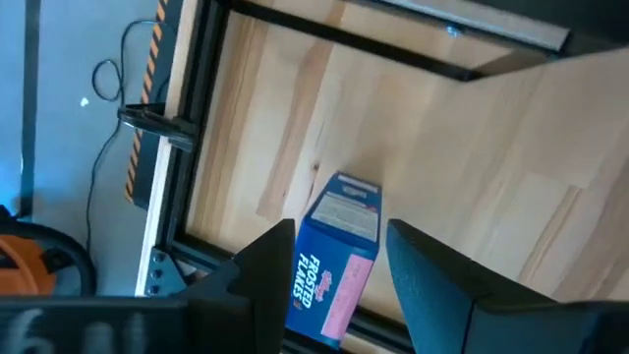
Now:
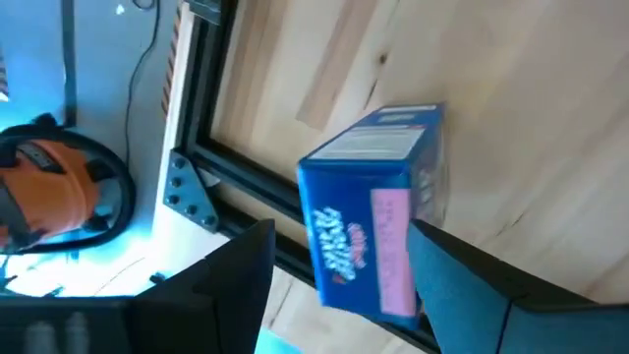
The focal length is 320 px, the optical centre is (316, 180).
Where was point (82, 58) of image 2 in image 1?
[42, 148]
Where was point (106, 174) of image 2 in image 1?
[64, 263]
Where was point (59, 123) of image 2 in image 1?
[12, 214]
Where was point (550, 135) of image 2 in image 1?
[439, 212]
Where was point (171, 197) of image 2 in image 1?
[152, 287]
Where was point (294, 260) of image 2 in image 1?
hidden
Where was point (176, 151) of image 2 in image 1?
[156, 248]
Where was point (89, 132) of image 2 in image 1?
[46, 220]
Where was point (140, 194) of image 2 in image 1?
[101, 280]
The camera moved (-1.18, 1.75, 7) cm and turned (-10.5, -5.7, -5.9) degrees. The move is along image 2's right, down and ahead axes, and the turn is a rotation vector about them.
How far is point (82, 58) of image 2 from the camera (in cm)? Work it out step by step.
In image 1: (42, 148)
Lens distortion: small
Without the rotation = (42, 148) rotated by (10.5, 5.7, 5.9) degrees = (90, 66)
Parallax in x = 90 - 82 = 8 px, too small to triangulate
Estimated depth: about 142.8 cm
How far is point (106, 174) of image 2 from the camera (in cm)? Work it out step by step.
In image 1: (64, 263)
Lens distortion: small
Without the rotation = (64, 263) rotated by (10.5, 5.7, 5.9) degrees = (113, 177)
Parallax in x = 113 - 106 = 7 px, too small to triangulate
Estimated depth: about 157.1 cm
